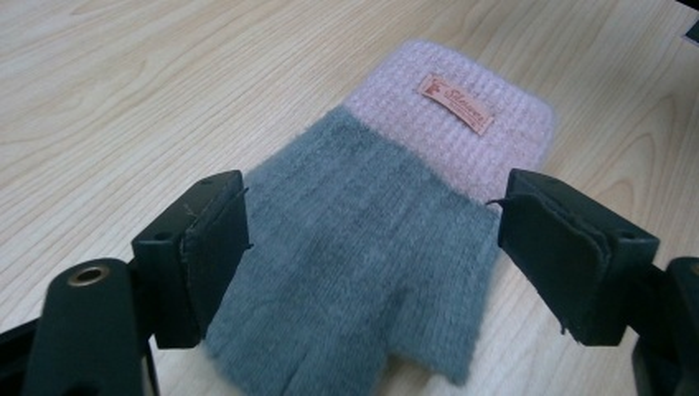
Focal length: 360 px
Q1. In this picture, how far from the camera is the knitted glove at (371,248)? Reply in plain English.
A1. About 144 millimeters from the camera.

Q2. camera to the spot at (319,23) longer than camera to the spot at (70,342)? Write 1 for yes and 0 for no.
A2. 1

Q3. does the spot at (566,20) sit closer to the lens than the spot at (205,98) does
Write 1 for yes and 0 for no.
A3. 0

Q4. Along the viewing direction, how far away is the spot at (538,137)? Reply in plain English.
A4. 147 millimeters from the camera.

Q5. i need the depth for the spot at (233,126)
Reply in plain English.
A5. It's roughly 179 millimeters from the lens.

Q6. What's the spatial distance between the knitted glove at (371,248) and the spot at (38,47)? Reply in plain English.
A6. Approximately 213 millimeters.

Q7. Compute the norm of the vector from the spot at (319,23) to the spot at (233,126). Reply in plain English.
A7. roughly 91 millimeters

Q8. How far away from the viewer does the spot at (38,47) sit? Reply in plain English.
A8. The camera is 195 millimeters from the spot at (38,47).

